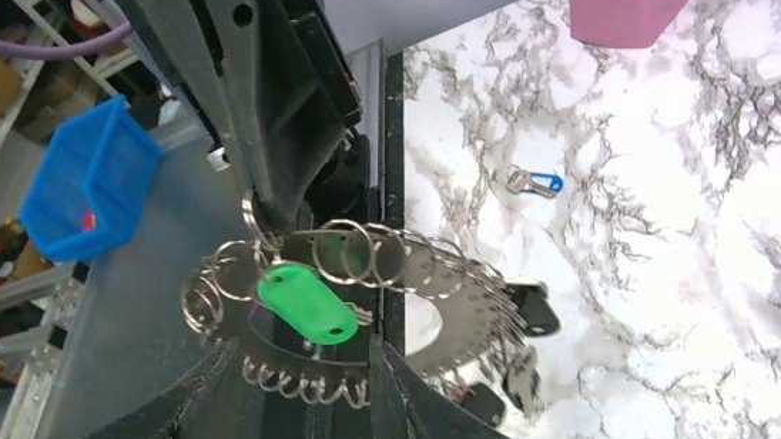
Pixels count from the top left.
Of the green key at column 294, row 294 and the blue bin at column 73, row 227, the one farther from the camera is the blue bin.
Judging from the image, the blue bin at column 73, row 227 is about 0.26 m long.
